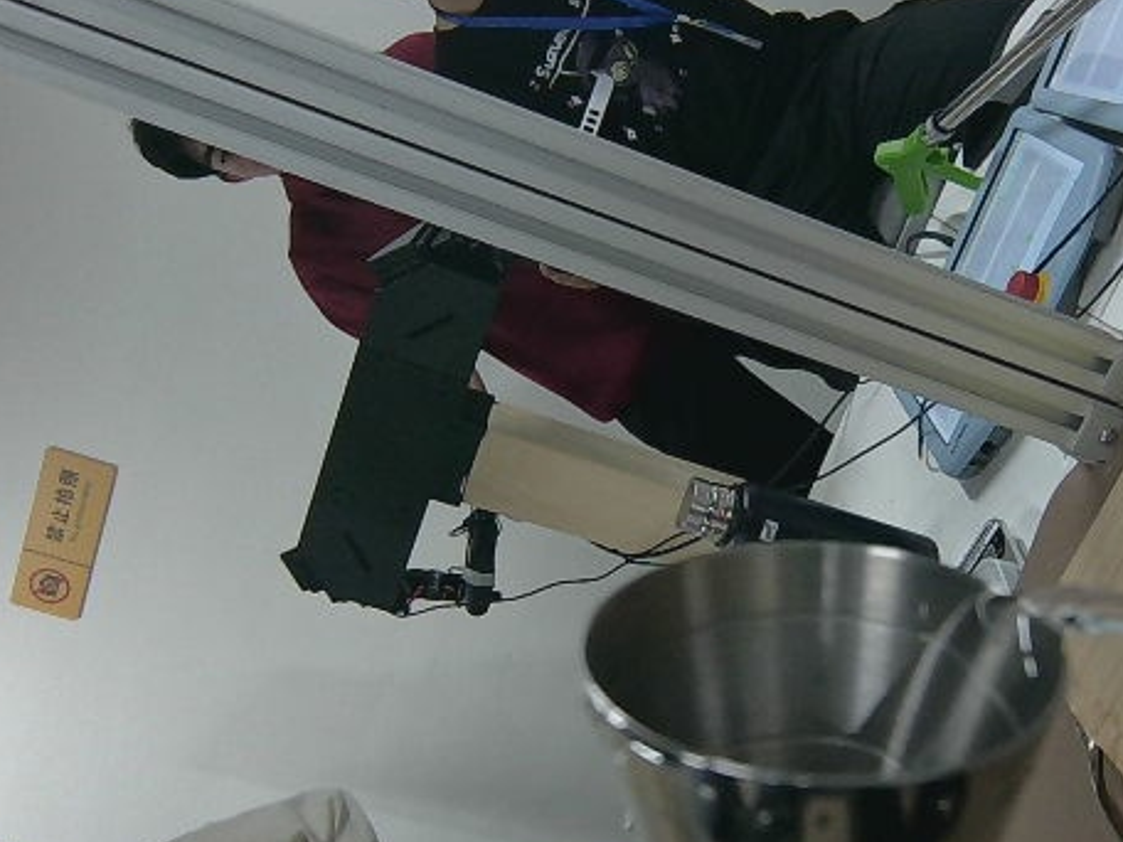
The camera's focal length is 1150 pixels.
- the small orange wall sign - width: 0.15 meters
- the small orange wall sign depth from viewpoint: 2.51 meters
